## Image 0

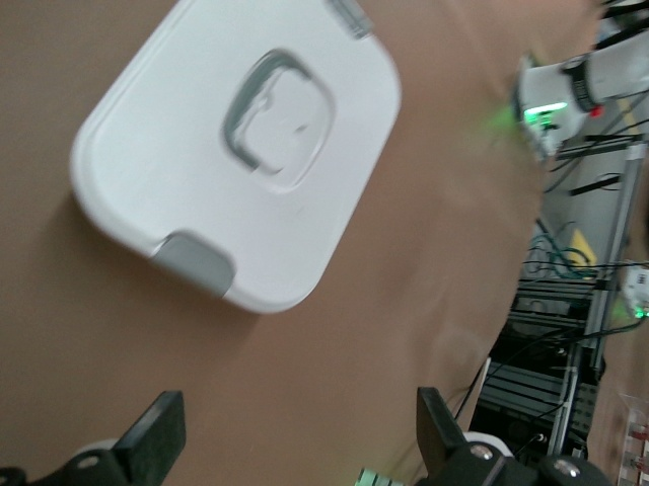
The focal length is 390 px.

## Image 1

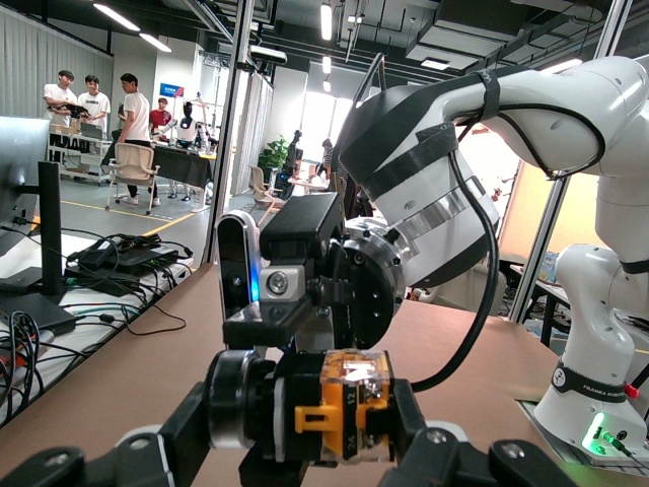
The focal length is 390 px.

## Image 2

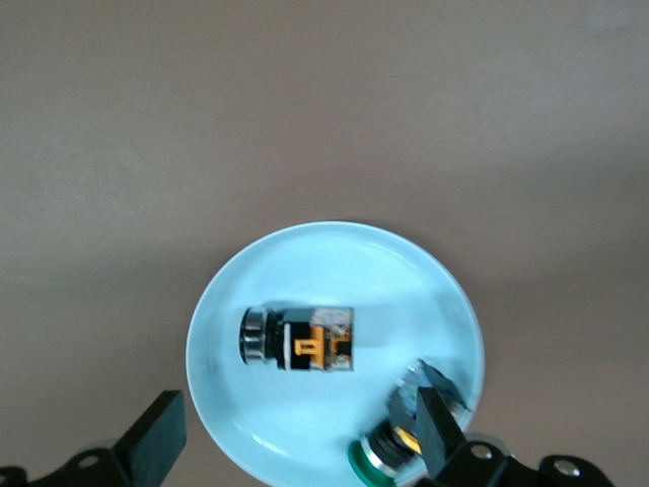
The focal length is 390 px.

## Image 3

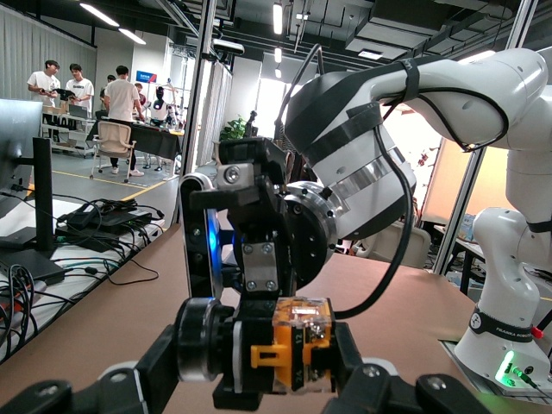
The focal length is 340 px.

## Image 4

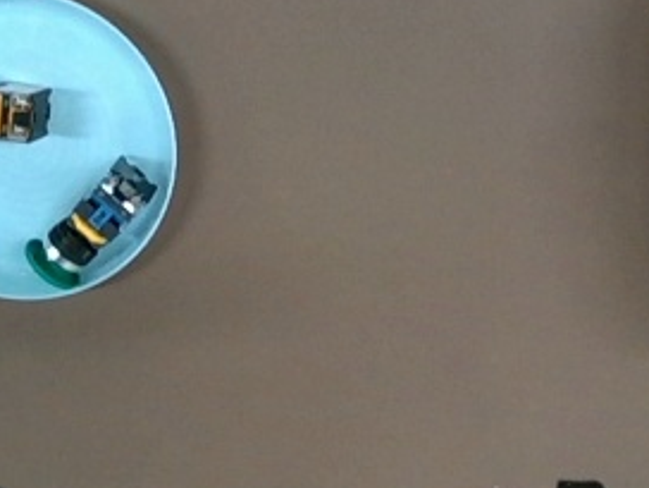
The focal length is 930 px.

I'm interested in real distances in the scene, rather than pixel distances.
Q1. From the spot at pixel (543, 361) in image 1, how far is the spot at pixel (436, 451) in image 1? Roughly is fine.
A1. Looks like 57 inches.

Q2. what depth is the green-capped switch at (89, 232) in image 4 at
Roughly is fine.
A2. Depth: 21 inches.

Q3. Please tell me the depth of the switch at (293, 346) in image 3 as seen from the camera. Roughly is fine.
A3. Its depth is about 5 inches.

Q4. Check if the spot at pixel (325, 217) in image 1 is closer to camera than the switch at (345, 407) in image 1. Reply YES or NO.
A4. NO.

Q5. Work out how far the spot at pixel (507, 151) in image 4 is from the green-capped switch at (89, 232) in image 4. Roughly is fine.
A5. That's roughly 10 inches.

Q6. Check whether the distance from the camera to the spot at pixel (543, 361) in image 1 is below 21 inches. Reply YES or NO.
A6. NO.

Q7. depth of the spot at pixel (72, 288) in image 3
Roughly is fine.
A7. Close to 33 inches.

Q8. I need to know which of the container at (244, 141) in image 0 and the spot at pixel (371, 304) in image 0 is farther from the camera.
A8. Probably the spot at pixel (371, 304) in image 0.

